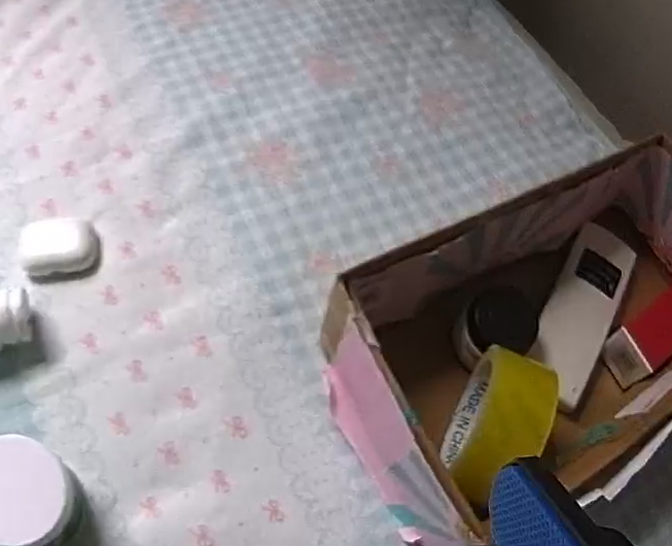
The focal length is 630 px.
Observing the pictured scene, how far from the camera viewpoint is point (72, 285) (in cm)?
43.5

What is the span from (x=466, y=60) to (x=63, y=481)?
528 millimetres

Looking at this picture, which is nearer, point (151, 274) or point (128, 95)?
point (151, 274)

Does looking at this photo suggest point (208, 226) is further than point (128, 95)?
No

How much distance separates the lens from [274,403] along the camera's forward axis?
0.423 meters

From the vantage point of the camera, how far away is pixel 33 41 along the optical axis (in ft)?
1.765

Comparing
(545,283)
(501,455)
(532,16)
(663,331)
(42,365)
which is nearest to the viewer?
(501,455)

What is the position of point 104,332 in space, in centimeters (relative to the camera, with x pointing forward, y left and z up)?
(42.3, 16.1, -4.2)

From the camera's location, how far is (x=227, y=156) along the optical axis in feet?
1.661

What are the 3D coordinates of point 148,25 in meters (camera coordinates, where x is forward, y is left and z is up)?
(0.569, 0.176, 0.244)

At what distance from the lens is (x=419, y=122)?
21.98 inches

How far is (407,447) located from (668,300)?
26.9 cm

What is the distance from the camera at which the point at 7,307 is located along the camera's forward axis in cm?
38.2

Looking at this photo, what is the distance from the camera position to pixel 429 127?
55.7 centimetres

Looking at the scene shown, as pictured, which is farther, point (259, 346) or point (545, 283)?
point (545, 283)

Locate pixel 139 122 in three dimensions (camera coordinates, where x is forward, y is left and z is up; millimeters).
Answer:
(511, 164, 130)

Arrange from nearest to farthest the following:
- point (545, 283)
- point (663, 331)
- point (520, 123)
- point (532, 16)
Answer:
point (663, 331) < point (545, 283) < point (520, 123) < point (532, 16)

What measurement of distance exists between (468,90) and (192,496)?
0.439 metres

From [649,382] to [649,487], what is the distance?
81 millimetres

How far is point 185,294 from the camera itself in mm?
447

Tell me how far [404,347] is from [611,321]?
0.565 ft

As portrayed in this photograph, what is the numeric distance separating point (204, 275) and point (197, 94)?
18.0 cm

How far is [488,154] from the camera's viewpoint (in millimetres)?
552
